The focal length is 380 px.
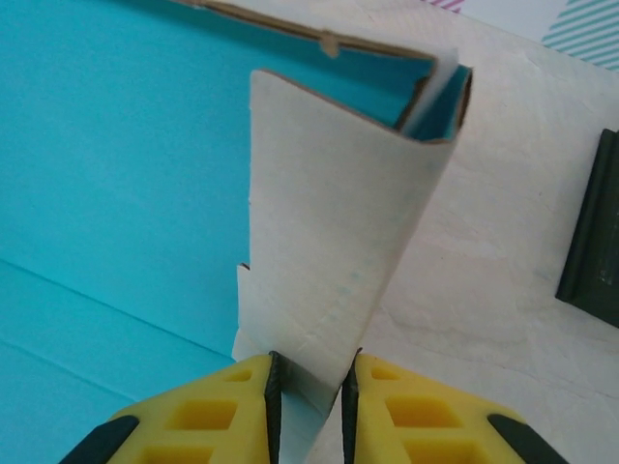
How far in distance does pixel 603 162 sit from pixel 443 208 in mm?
146

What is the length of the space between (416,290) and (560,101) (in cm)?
24.5

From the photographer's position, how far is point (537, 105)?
0.349 metres

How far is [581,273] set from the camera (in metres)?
0.264

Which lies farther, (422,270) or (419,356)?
(422,270)

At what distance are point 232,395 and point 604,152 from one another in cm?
37.8

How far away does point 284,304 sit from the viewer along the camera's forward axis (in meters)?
0.083

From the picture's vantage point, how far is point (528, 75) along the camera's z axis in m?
0.366

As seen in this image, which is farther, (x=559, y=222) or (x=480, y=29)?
(x=480, y=29)

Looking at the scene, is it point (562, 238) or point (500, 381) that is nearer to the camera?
point (500, 381)

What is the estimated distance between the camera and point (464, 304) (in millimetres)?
265

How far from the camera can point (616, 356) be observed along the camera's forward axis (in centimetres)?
25.5

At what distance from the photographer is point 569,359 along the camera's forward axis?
0.827ft

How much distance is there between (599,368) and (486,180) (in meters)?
0.154

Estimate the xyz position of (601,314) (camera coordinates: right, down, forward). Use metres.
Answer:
(0.204, 0.056, 0.259)

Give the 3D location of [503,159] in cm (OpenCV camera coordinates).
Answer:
(16.9, -6.2, 32.1)

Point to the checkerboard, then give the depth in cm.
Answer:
[590, 232], 27.8 cm

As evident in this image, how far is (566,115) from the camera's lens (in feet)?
1.136
